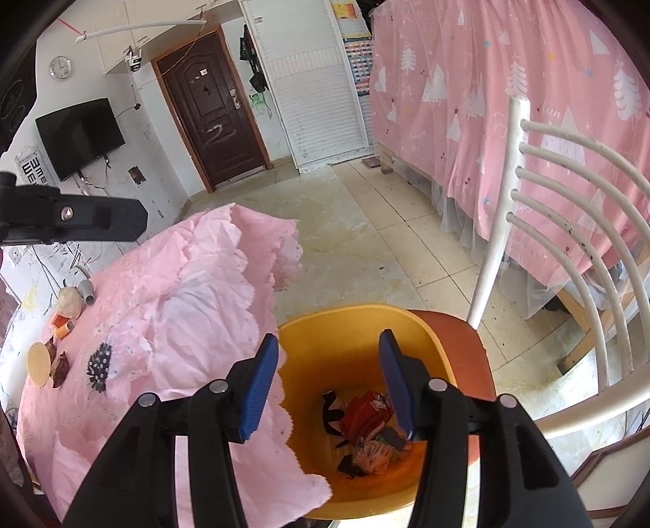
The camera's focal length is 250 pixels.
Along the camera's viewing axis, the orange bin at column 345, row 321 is 0.3m out.
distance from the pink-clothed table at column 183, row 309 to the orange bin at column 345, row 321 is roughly 0.2m
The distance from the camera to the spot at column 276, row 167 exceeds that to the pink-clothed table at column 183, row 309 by 2.6m.
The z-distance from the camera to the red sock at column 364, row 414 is 0.4m.
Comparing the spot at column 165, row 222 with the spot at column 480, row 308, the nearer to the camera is the spot at column 480, row 308.
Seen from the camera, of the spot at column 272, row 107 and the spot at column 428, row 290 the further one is the spot at column 272, row 107.
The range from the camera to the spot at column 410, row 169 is 1.6m.
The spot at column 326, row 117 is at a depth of 2.1m.
